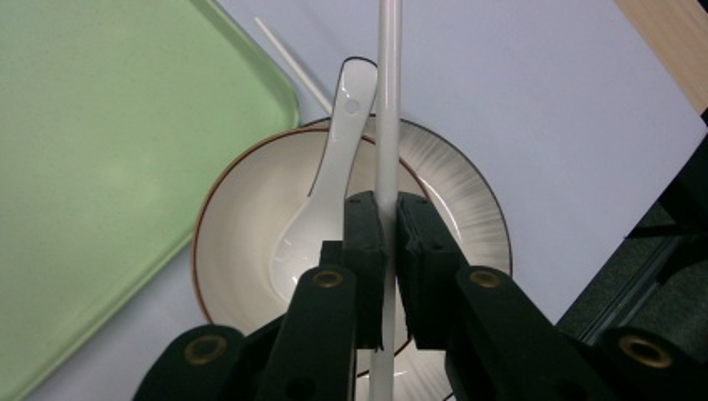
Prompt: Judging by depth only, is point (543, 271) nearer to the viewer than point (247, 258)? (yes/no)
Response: no

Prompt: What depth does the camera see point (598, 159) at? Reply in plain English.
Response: The z-distance from the camera to point (598, 159) is 10.6 inches.

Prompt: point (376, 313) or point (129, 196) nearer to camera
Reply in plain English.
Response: Of point (376, 313) and point (129, 196), the lower depth value goes to point (376, 313).

